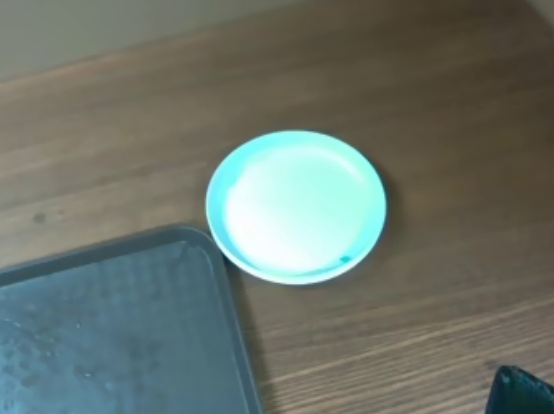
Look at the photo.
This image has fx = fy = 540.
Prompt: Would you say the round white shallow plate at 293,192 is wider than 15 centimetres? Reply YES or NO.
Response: YES

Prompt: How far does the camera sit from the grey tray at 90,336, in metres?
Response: 0.533 metres

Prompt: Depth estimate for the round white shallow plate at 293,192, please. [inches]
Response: 23.5 inches

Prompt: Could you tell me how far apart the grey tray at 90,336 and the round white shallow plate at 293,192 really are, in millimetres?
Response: 260 millimetres

